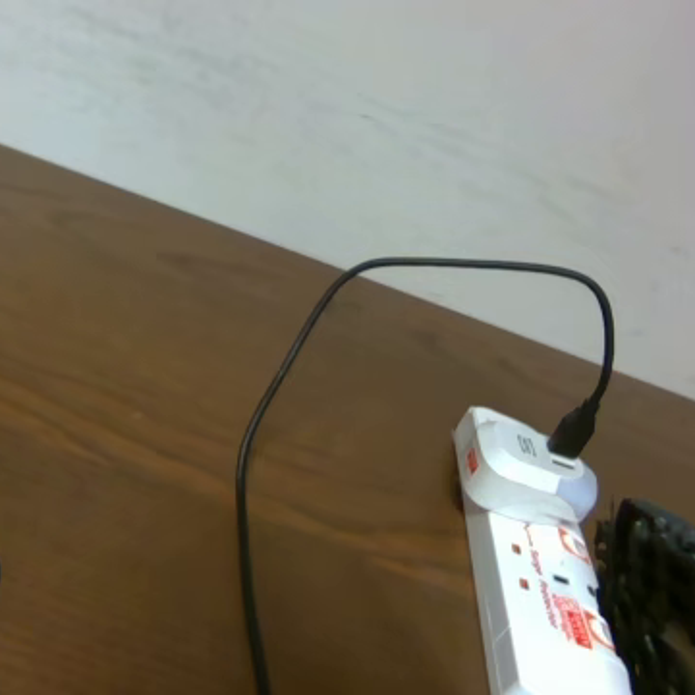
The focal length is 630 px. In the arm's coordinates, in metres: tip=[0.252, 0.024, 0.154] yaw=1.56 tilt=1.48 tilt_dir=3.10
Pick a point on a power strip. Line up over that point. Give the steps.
Power strip: at (531, 489)
Going straight down, the gripper lands: below the image
Error right in the image ≈ 0.174 m
Error up in the image ≈ 0.184 m
Image right, in the arm's axes = (cos(yaw), sin(yaw)) = (cos(1.56), sin(1.56)) = (0.011, 1.000)
Image up, in the arm's axes = (-sin(yaw), cos(yaw)) = (-1.000, 0.011)
Move = error right × image right + error up × image up = 0.174 × (0.011, 1.000) + 0.184 × (-1.000, 0.011) = (-0.182, 0.176) m
New position = tip + move = (0.252, 0.024) + (-0.182, 0.176) = (0.070, 0.200) m
Length of the move = √((-0.182)² + 0.176²) = 0.253 m
Lined up before the move (within 0.02 m)? 0.253 ≥ 0.02, so no
